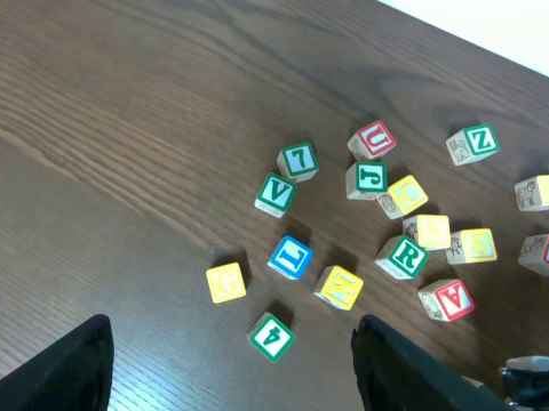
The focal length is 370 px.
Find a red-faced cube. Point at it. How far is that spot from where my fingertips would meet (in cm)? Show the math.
Where the fingertips would meet: at (226, 337), depth ~ 9.5 cm
Red-faced cube: at (371, 143), depth ~ 36.2 cm
Forward = object depth - fingertip depth = 36.2 - 9.5 = 26.7 cm
Right of the fingertips ~ 13.9 cm
Down from the fingertips ~ -9.5 cm
Distance = sqrt(forward**2 + right**2 + down**2) = sqrt(26.7**2 + 13.9**2 + (-9.5)**2) = 31.6 cm
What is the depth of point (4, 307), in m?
0.351
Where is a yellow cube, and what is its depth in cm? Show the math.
Location: (225, 284)
Edge pixels: (221, 267), (230, 300)
Size in pixels = sqrt((230 - 221)**2 + (300 - 267)**2) = 34 px
Real size ~ 3.0 cm
Depth = focal length * real size / size in pixels = 370 * 3.0 / 34 = 32.6 cm
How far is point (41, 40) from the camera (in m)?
0.414
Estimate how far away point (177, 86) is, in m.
0.405
